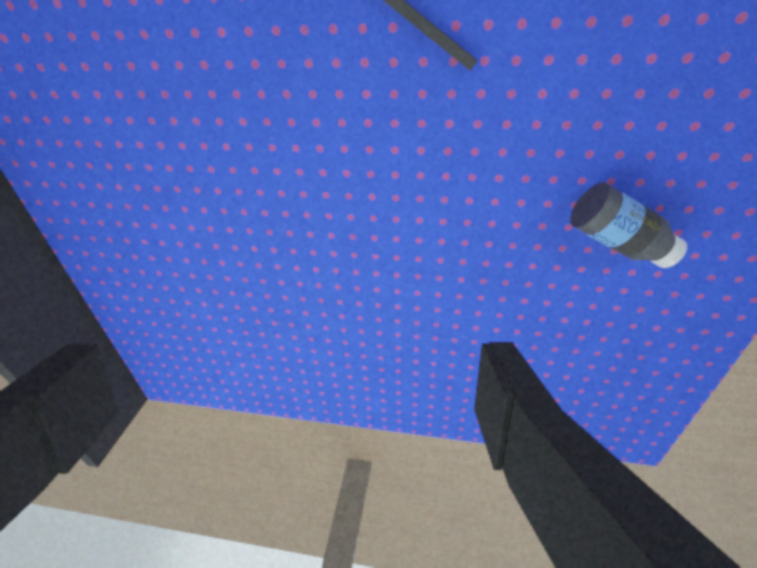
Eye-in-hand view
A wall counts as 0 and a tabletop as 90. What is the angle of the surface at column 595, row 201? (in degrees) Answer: approximately 1°
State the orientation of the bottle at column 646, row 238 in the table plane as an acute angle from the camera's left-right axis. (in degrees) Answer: approximately 26°
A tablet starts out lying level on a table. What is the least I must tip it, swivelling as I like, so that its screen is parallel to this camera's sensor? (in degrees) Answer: approximately 39°
